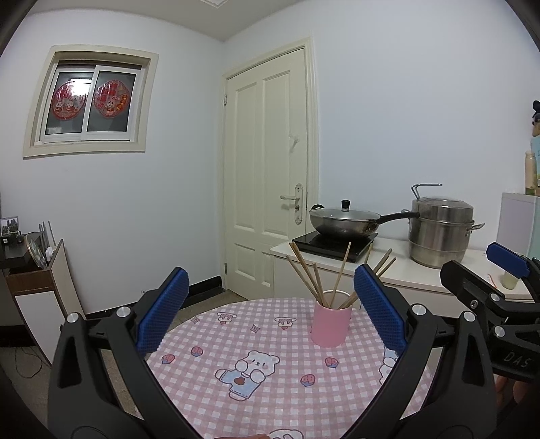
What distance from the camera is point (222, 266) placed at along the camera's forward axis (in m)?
1.878

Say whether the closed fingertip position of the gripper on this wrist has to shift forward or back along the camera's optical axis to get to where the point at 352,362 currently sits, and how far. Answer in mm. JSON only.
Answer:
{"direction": "forward", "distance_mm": 174}

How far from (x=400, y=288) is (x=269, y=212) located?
1.060m

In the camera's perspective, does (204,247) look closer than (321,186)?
No

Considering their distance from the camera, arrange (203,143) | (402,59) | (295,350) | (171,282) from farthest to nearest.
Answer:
(203,143)
(402,59)
(295,350)
(171,282)

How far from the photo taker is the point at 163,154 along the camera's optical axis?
1.427m

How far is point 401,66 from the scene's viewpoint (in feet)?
2.531

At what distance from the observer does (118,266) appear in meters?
1.195

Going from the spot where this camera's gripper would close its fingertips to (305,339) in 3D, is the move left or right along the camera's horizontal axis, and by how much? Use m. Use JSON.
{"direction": "right", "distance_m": 0.075}

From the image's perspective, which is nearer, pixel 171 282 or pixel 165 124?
pixel 171 282

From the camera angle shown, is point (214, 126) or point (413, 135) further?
point (214, 126)

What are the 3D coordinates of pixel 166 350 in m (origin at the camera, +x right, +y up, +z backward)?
(-0.222, -0.299, -0.321)

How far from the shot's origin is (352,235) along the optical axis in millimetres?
756

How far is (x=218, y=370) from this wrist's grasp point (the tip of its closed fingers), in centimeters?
33.0

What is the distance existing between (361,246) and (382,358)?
0.467 metres

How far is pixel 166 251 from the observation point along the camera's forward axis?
4.958 ft

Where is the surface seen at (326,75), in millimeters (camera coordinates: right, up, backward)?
(338, 812, -1067)

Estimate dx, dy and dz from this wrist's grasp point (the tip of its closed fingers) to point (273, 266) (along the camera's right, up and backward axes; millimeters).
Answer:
(6, -202, -695)

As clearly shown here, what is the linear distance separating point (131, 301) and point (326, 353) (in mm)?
1593

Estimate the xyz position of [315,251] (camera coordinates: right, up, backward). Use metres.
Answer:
(0.163, -0.162, -0.759)

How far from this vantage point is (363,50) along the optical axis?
0.882 m

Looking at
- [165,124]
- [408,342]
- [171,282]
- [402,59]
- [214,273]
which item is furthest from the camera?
[214,273]

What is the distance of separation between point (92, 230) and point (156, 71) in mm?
1314

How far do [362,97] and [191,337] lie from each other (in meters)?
1.269

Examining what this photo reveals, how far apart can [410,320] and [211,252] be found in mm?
1919

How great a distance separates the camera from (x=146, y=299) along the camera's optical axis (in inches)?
2.96

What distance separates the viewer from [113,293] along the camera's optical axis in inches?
45.03
